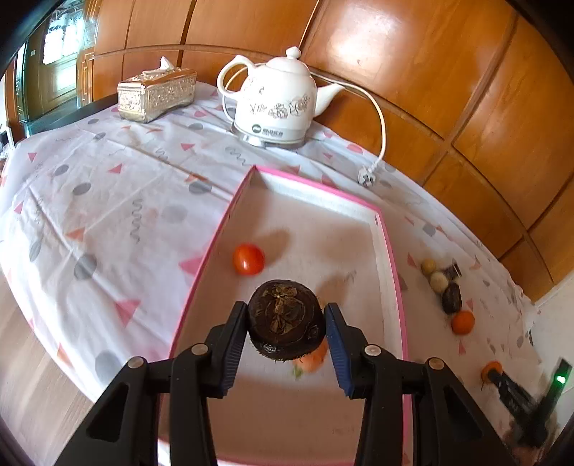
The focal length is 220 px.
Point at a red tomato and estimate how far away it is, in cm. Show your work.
Location: (248, 256)
Endpoints: (248, 243), (248, 275)
Apparent size = 275 − 243 = 32 px
Physical size ≈ 2.7 cm
Distance = focal length × physical size / apparent size = 220 × 2.7 / 32 = 18.6 cm
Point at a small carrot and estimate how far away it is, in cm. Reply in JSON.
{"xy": [311, 361], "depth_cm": 14.9}
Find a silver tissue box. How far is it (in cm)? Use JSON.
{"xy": [146, 96], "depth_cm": 29.4}
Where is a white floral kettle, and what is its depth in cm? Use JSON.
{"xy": [280, 99], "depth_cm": 30.1}
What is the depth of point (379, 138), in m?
0.421
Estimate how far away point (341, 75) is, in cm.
35.3
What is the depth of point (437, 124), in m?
0.335
